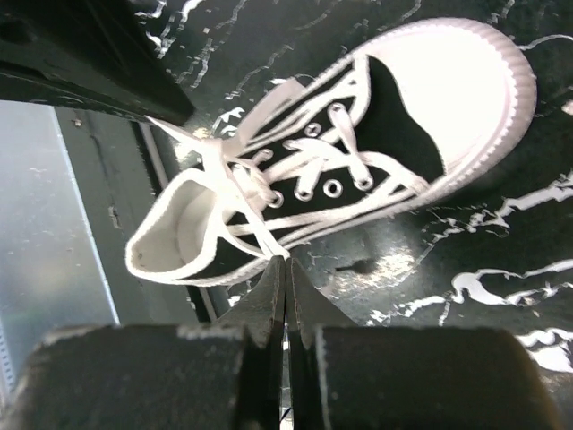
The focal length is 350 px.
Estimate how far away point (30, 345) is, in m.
0.51
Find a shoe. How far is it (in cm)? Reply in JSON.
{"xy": [413, 116], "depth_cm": 16.5}
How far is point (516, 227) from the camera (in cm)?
18.1
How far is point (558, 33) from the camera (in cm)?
16.6
